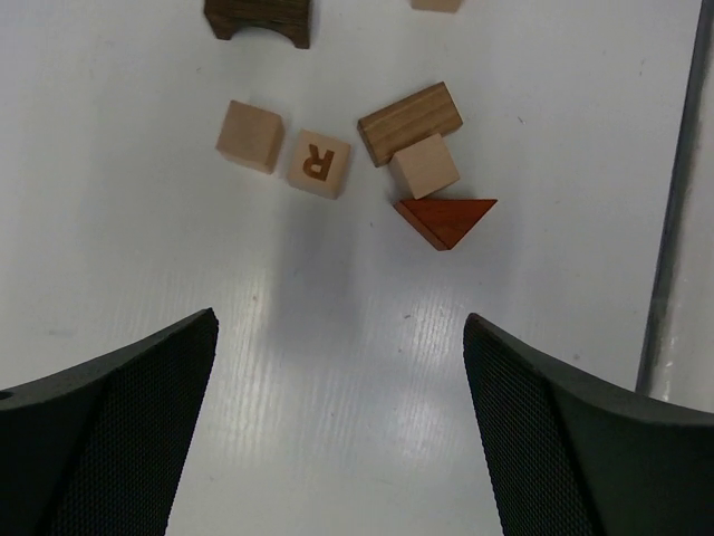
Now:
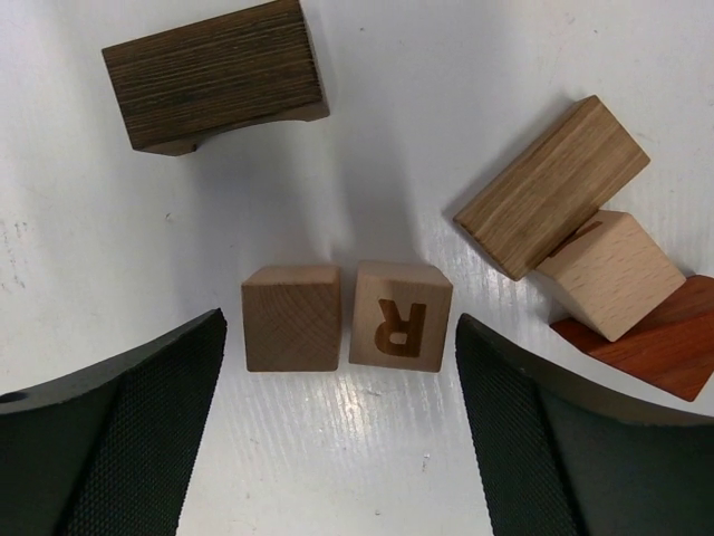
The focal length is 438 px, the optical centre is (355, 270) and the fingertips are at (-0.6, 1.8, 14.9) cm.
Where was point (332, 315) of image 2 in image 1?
[274, 132]
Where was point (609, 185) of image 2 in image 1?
[439, 128]
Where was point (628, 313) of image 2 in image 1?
[427, 185]
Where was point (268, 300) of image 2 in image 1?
[242, 111]
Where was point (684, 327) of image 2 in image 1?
[454, 203]
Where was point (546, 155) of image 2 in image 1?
[411, 101]
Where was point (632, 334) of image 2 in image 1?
[427, 199]
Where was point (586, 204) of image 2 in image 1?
[425, 133]
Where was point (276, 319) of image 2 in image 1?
[242, 122]
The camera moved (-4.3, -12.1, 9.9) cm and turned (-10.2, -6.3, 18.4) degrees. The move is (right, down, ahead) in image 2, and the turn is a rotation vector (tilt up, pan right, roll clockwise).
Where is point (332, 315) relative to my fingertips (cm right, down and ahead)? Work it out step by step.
Match in image 1: (274, 132)
Lens distortion: small
Corrected for the turn = (274, 132) rotated by (10.2, 6.3, -18.4) degrees = (265, 73)
Disparity in y = 73 - 315 = -242 px
Pixels from centre = 73 - 270 = -197 px
Depth = (focal length * move down - pixels from centre * move ahead) / disparity = (438 * (-12.1) - (-197) * 9.9) / (-242) = (-5299.8 - (-1950.3)) / (-242) = -3349.5 / (-242) = 13.8 cm
Right of the camera = (x - centre x) * depth / focal length = (332 - 355) * 13.8 / 438 = -0.7 cm
Down from the camera = (y - centre y) * depth / focal length = (315 - 270) * 13.8 / 438 = 1.4 cm
Offset = (right, down, depth) - fingertips = (-0.7, 1.4, 13.8) - (-0.6, 1.8, 14.9) = (-0.1, -0.4, -1.1) cm
Is that point where the fingertips would close? maybe
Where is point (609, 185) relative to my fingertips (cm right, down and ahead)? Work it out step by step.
Match in image 1: (439, 128)
Lens distortion: small
Corrected for the turn = (439, 128) rotated by (10.2, 6.3, -18.4) degrees = (430, 2)
Disparity in y = 2 - 185 = -183 px
Pixels from centre = 2 - 270 = -268 px
Depth = (focal length * move down - pixels from centre * move ahead) / disparity = (438 * (-12.1) - (-268) * 9.9) / (-183) = (-5299.8 - (-2653.2)) / (-183) = -2646.6 / (-183) = 14.5 cm
Right of the camera = (x - centre x) * depth / focal length = (609 - 355) * 14.5 / 438 = 8.4 cm
Down from the camera = (y - centre y) * depth / focal length = (185 - 270) * 14.5 / 438 = -2.8 cm
Offset = (right, down, depth) - fingertips = (8.4, -2.8, 14.5) - (-0.6, 1.8, 14.9) = (9.0, -4.6, -0.4) cm
Is that point where the fingertips would close? no
